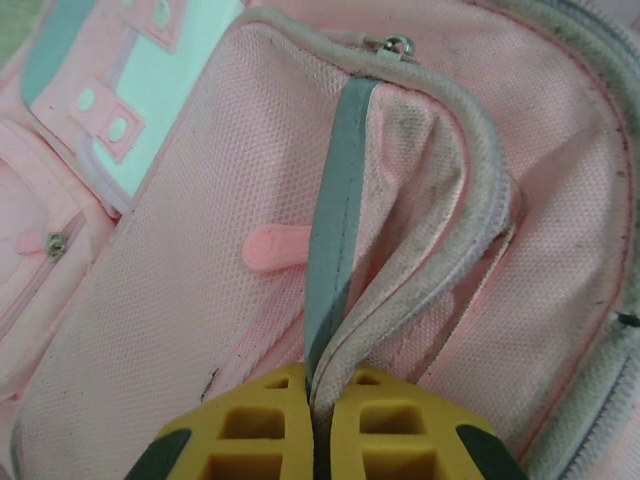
**Question:** For this image, determine the depth of the spot at column 437, row 239. Use millimeters. Roughly is fine. Tell me briefly.
**Answer:** Around 79 millimeters.

**Question:** i need the depth for the spot at column 600, row 233
Use millimeters. Roughly is fine. Tell me briefly.
**Answer:** Approximately 80 millimeters.

**Question:** What's the z-distance of the spot at column 324, row 211 from the camera? Use millimeters. Roughly is fine. Answer in a sentence.
**Answer:** It's roughly 95 millimeters from the lens.

**Question:** How far is the spot at column 430, row 258 from me, looking through this camera? Use millimeters. Roughly is fine. Tell me briefly.
**Answer:** 78 millimeters.

**Question:** The spot at column 383, row 143 closer than 55 millimeters to the lens? Write 1 for yes and 0 for no.
**Answer:** 0

**Question:** What depth does the camera see the spot at column 320, row 340 at? Use millimeters. Roughly is fine. Tell me briefly.
**Answer:** Estimated at 86 millimeters.

